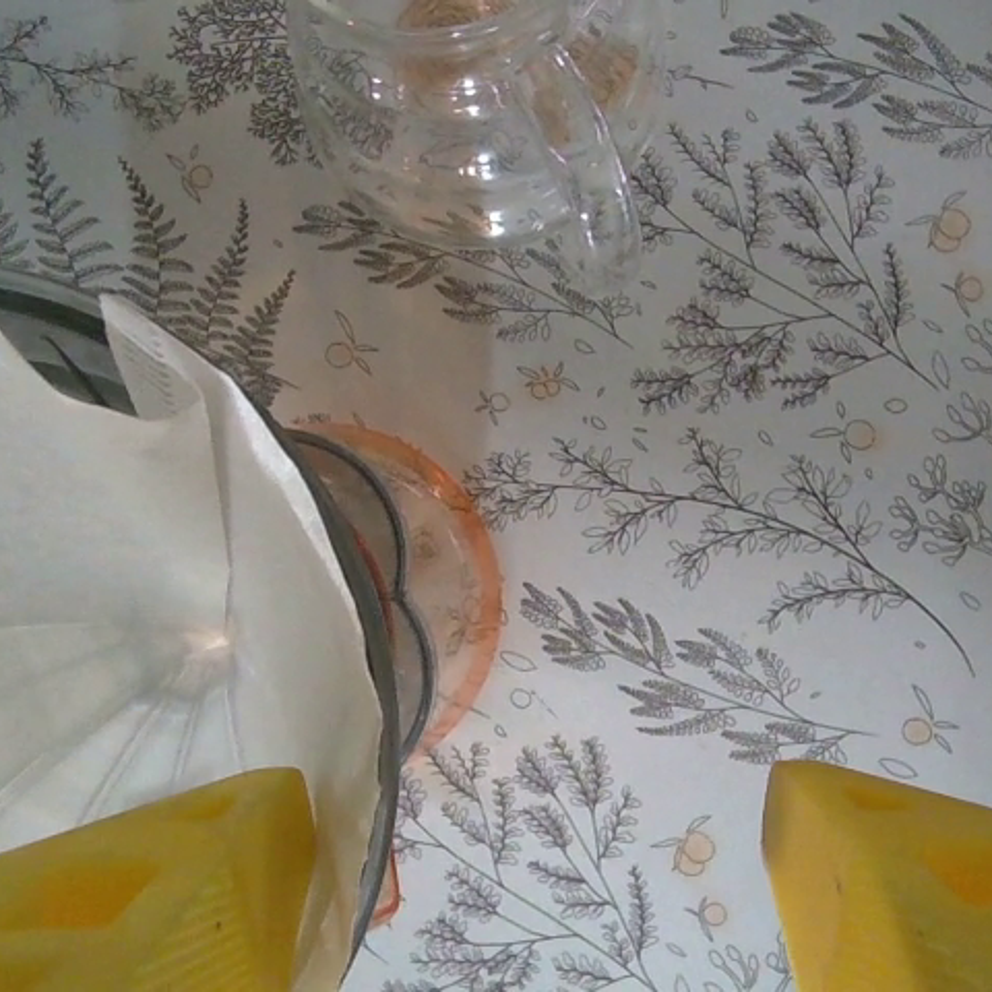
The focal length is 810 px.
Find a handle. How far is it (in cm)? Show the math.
Position in the image: (602, 238)
Endpoints: (559, 43), (610, 292)
Span in pixels = sqrt((610 - 559)^2 + (292 - 43)^2) = 254 px
Actual span ≈ 8.0 cm
Depth = focal length * actual span / span in pixels = 810 * 8.0 / 254 = 25.5 cm
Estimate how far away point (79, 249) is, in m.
0.26
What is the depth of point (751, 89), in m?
0.24
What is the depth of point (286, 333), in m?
0.25
